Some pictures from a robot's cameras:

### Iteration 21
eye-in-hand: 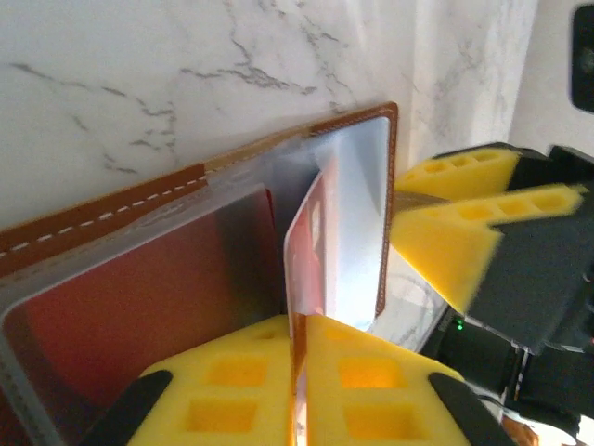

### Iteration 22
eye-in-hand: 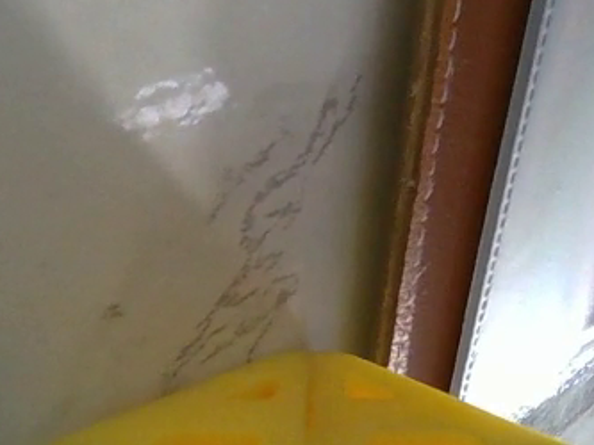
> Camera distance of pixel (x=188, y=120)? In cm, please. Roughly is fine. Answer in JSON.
{"answer_cm": 6}
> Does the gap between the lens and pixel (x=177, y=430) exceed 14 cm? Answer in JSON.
{"answer": false}
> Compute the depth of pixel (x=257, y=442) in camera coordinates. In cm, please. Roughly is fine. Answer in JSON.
{"answer_cm": 7}
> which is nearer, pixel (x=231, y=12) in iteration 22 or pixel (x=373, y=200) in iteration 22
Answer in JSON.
{"answer": "pixel (x=231, y=12) in iteration 22"}
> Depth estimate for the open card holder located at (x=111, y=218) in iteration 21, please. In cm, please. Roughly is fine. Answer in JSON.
{"answer_cm": 6}
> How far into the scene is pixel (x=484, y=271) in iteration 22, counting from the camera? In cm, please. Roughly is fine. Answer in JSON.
{"answer_cm": 9}
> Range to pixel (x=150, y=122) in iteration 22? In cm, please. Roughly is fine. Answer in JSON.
{"answer_cm": 6}
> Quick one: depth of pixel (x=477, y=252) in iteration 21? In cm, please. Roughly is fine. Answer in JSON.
{"answer_cm": 12}
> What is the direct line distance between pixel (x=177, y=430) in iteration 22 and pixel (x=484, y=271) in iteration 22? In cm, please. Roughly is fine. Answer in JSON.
{"answer_cm": 4}
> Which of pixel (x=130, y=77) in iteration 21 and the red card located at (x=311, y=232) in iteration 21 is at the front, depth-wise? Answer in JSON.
{"answer": "pixel (x=130, y=77) in iteration 21"}
